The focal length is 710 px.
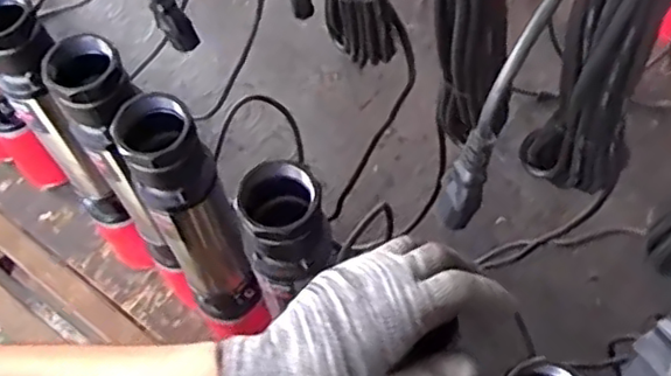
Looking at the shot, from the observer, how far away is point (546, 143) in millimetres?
557

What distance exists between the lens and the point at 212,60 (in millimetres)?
1070

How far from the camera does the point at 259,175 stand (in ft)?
1.59

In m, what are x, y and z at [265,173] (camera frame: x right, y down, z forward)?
(-0.048, -0.010, 0.485)

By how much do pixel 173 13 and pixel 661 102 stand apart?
76.7 cm

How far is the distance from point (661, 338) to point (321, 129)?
27.76 inches

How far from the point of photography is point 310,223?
465mm

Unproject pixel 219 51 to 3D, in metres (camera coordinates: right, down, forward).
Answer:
(-0.173, -0.204, 1.074)

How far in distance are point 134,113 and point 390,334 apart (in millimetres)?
256

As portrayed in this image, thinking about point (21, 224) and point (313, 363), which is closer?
point (313, 363)

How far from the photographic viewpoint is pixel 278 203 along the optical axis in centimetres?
50.9

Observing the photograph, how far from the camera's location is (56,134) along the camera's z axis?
0.65 metres

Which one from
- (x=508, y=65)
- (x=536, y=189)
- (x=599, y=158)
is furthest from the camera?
(x=536, y=189)

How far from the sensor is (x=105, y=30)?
1.12 metres

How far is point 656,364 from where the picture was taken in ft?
1.10

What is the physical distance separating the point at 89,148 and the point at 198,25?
1.799ft

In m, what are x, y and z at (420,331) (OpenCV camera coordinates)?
(0.046, 0.077, 0.381)

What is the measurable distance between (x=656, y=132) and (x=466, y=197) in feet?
2.31

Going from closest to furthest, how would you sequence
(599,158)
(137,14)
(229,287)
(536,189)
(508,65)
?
1. (508,65)
2. (599,158)
3. (229,287)
4. (536,189)
5. (137,14)

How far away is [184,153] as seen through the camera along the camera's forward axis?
49.9 centimetres

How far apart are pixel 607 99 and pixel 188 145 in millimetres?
282

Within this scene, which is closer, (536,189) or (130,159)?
(130,159)

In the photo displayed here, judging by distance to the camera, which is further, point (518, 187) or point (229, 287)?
point (518, 187)
